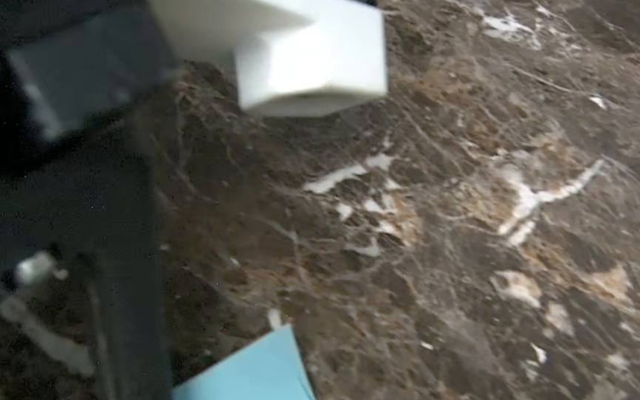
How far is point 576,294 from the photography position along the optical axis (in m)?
0.169

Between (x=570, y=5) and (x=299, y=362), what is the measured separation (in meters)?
0.268

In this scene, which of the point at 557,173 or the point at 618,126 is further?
the point at 618,126

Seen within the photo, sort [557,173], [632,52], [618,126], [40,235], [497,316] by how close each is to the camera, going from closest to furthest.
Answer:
1. [40,235]
2. [497,316]
3. [557,173]
4. [618,126]
5. [632,52]

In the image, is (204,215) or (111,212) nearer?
(111,212)

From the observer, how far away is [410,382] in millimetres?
140

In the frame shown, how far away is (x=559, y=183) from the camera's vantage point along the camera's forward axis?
0.202 m

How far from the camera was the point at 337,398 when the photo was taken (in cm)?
13.3

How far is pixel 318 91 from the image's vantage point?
0.361 feet

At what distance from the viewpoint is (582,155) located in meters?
0.215

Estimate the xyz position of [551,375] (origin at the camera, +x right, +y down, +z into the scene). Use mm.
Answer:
(70, 50, 148)

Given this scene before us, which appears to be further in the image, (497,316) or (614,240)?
(614,240)

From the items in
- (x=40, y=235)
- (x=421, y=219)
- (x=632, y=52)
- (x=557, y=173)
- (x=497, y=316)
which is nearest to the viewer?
(x=40, y=235)

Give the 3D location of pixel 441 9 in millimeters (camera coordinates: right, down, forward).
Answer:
(65, -94, 276)

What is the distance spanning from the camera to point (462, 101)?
0.228m

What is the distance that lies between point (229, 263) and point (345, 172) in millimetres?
58

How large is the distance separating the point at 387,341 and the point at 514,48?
17.8cm

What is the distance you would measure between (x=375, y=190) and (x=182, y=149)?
2.87 inches

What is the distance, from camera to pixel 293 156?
0.191 meters

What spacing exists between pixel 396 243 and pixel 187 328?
7.5 centimetres

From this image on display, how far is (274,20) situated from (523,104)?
16.3cm

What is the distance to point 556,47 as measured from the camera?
0.268m

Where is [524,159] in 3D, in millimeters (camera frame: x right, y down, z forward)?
(84, -15, 209)
